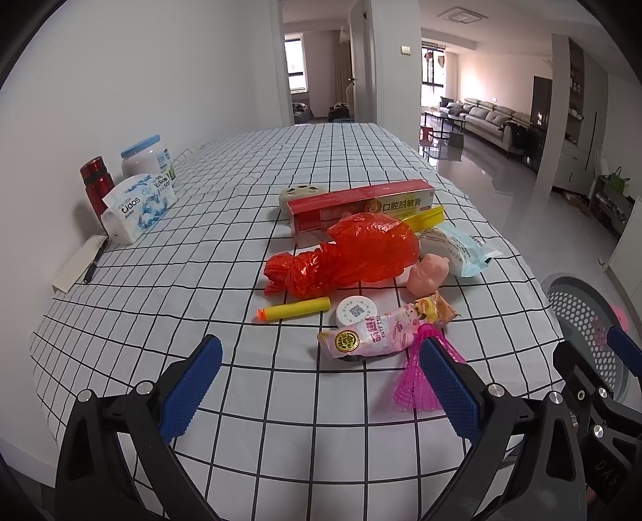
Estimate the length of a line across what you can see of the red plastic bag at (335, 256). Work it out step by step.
Actual span ≈ 15.7 cm
Opposite edges: (265, 275), (414, 235)
Span in pixels = √((414 - 265)² + (275 - 235)²) = 154 px
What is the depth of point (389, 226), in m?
0.22
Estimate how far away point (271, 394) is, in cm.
18.2
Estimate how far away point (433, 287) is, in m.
0.23
